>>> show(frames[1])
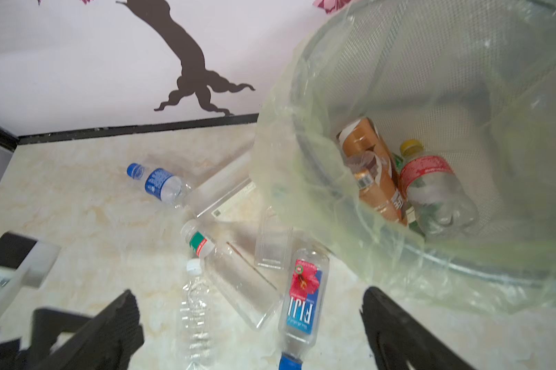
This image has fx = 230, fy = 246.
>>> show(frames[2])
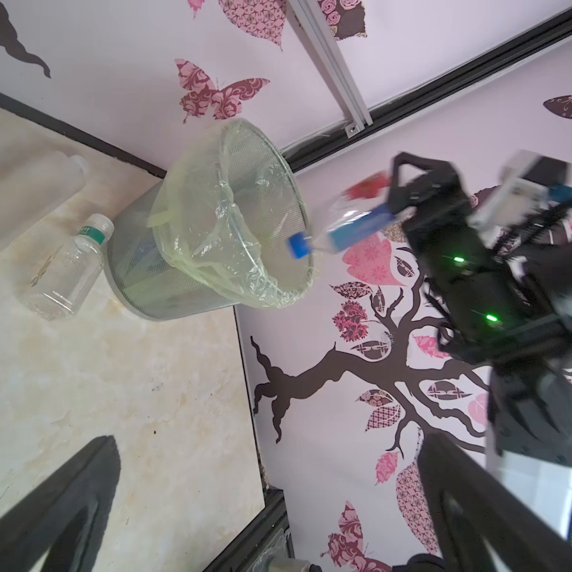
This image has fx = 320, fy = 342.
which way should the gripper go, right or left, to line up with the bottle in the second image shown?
Left
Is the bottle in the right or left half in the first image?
Right
